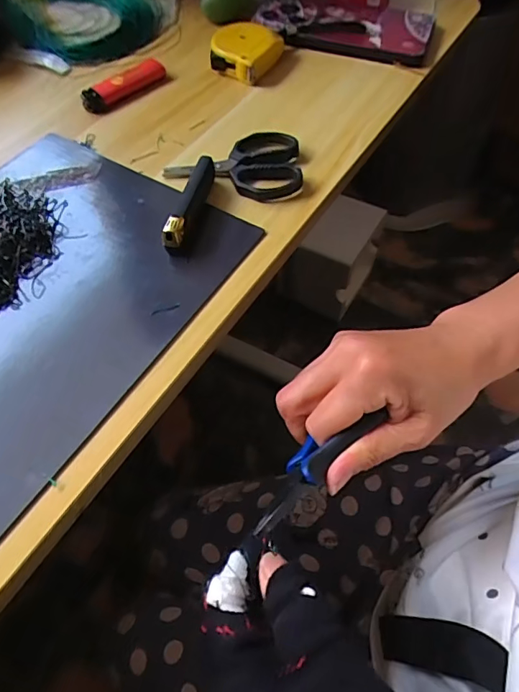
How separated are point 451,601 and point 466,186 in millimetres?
1395

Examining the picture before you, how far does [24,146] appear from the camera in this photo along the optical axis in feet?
1.243

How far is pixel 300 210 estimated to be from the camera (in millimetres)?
339

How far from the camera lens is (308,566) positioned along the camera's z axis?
48.5 centimetres

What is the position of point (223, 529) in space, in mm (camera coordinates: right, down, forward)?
(-37, 192, 508)

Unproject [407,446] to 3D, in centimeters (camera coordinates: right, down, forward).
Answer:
(8.4, 5.7, 27.6)

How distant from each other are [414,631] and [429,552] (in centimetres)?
6.0

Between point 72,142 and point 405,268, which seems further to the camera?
point 405,268

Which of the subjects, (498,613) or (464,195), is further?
(464,195)

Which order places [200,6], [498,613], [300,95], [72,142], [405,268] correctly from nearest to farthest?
[498,613] < [72,142] < [300,95] < [200,6] < [405,268]

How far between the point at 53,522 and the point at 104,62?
39.4cm

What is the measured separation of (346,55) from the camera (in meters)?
0.442

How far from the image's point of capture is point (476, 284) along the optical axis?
4.526ft

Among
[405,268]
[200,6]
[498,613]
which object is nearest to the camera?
[498,613]

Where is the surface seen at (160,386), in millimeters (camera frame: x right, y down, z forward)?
(-54, 22, 266)

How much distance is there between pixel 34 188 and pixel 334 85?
0.881 feet

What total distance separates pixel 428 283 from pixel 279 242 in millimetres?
1162

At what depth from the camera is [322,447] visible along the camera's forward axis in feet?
0.901

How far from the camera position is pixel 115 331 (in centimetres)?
28.5

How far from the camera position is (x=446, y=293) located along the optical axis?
1368mm

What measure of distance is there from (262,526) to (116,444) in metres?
0.086

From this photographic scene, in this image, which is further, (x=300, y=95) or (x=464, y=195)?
(x=464, y=195)

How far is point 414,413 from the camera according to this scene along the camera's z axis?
273 millimetres
